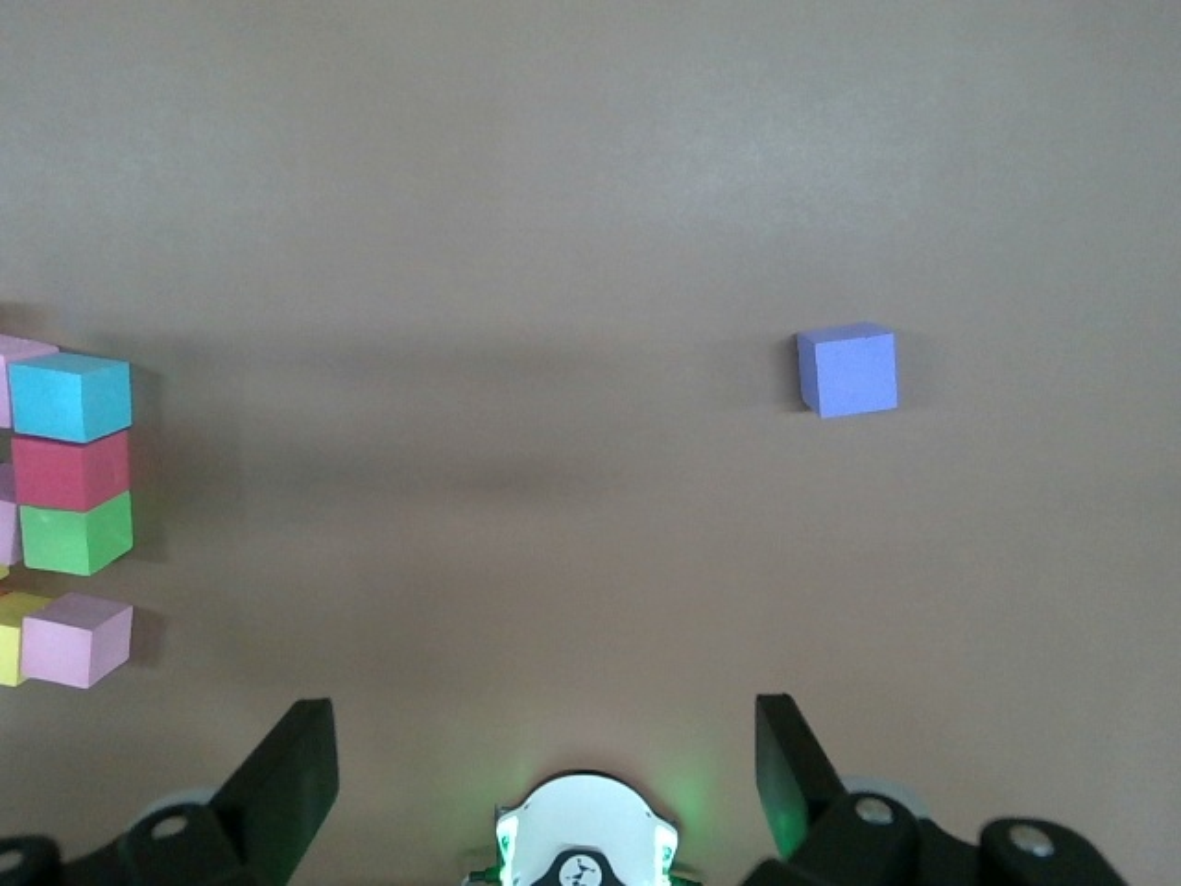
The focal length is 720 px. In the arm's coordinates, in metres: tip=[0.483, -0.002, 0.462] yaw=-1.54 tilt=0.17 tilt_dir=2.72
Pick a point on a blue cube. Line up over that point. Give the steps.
Blue cube: at (846, 360)
Where the gripper would land: (618, 368)
Offset right in the picture ≈ 0.176 m
Offset up in the picture ≈ 0.016 m
Picture right, in the arm's axes = (cos(yaw), sin(yaw)) = (cos(-1.54), sin(-1.54)) = (0.031, -1.000)
Picture up, in the arm's axes = (-sin(yaw), cos(yaw)) = (1.000, 0.031)
Move = offset right × picture right + offset up × picture up = 0.176 × (0.031, -1.000) + 0.016 × (1.000, 0.031) = (0.021, -0.176) m
New position = tip + move = (0.483, -0.002) + (0.021, -0.176) = (0.504, -0.178) m
Distance to move = √(0.021² + (-0.176)²) = 0.177 m
Already lined up (within 0.02 m)? 0.177 ≥ 0.02, so no
